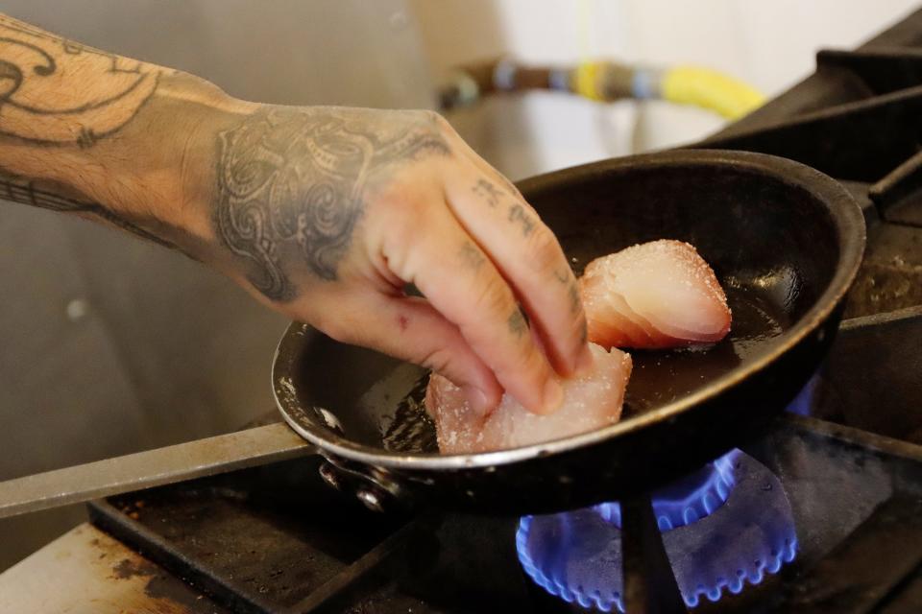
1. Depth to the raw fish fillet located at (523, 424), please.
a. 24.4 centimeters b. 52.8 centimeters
b. 52.8 centimeters
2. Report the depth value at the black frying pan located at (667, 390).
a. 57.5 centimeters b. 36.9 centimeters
a. 57.5 centimeters
